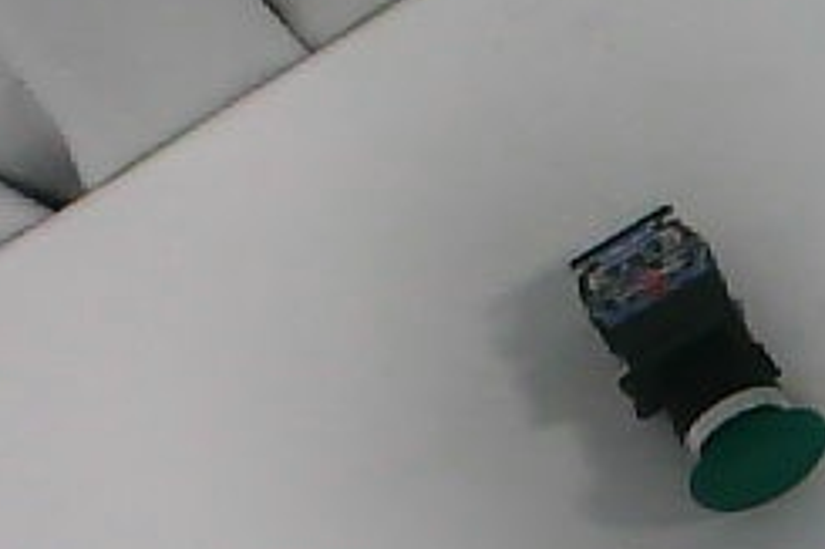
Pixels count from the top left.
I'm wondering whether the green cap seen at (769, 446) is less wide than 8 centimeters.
Yes.
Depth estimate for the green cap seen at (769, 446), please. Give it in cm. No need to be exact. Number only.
41
